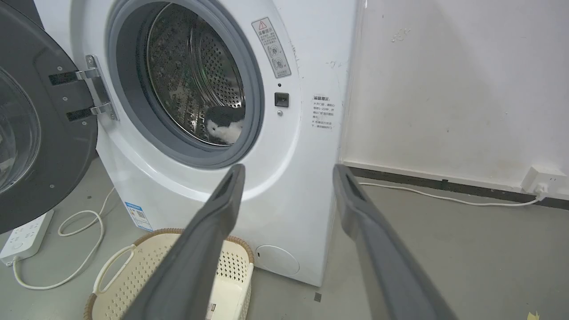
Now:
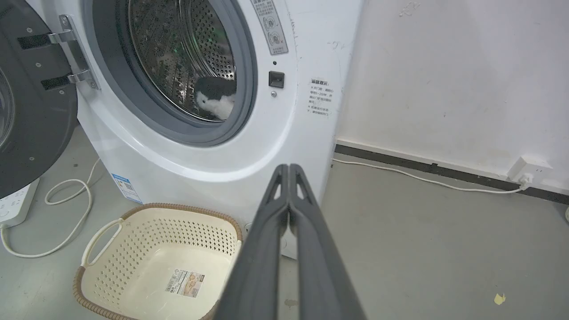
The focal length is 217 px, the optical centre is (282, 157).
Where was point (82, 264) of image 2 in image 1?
[94, 291]
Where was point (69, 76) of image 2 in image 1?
[92, 108]
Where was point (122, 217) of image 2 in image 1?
[135, 243]
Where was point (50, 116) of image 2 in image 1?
[72, 146]
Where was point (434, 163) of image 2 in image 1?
[445, 179]
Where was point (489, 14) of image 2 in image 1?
[477, 33]
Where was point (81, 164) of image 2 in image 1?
[94, 196]
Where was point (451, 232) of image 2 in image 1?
[471, 249]
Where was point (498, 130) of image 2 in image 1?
[504, 142]
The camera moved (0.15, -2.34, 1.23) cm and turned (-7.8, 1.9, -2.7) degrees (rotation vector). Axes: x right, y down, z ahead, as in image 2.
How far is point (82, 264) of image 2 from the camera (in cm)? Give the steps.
In image 1: (94, 291)
Lens distortion: too large to triangulate
Depth ≈ 40.8 cm
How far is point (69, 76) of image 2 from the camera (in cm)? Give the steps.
In image 1: (92, 108)
Lens distortion: too large to triangulate
Depth ≈ 40.4 cm
